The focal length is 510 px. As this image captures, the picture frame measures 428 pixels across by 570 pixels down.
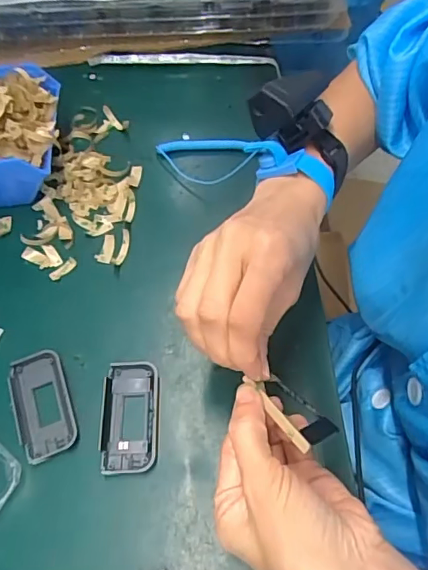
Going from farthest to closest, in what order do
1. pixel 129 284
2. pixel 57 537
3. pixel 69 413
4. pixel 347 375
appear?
1. pixel 347 375
2. pixel 129 284
3. pixel 69 413
4. pixel 57 537

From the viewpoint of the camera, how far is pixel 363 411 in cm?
46.8

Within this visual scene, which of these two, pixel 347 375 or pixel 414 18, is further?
pixel 347 375

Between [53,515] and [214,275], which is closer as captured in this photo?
[214,275]

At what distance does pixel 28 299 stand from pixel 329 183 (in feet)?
0.84

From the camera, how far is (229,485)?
290mm

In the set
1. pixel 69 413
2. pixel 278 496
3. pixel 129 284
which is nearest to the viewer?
pixel 278 496

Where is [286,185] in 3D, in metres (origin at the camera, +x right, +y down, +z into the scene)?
(0.048, -0.066, 0.332)

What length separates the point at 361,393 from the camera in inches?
18.83

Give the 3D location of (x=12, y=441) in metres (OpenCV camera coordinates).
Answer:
(-0.138, 0.106, 0.353)

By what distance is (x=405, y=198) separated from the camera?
0.36 metres

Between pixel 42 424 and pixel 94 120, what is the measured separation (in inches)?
12.07

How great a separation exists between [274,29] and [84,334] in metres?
0.38

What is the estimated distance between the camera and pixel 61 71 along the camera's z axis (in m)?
0.56

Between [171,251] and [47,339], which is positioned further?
[171,251]

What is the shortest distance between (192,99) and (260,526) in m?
0.42

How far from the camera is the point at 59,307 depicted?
415mm

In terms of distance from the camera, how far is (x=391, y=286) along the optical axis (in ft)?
1.26

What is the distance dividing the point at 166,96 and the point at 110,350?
290 mm

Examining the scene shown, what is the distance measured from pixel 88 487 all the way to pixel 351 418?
9.95 inches

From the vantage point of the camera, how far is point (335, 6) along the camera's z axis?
517 millimetres

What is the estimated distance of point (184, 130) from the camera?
0.53 metres

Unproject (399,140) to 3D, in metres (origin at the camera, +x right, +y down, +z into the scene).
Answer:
(0.145, -0.113, 0.389)
